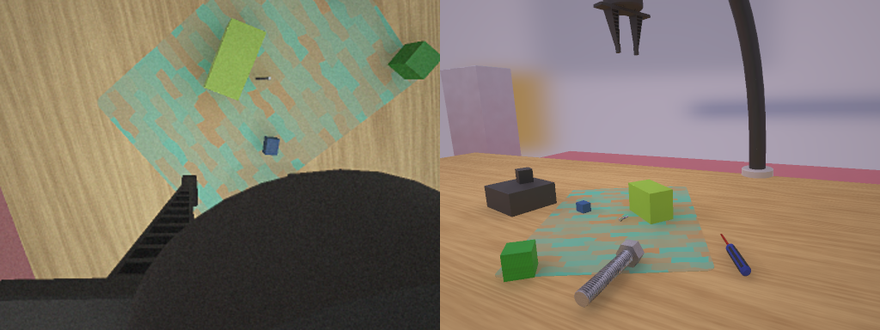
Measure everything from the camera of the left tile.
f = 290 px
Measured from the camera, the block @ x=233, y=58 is thirty-seven centimetres away.
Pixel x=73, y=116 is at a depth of forty-three centimetres.
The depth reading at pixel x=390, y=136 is forty-nine centimetres.
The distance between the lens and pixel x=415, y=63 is forty-two centimetres.
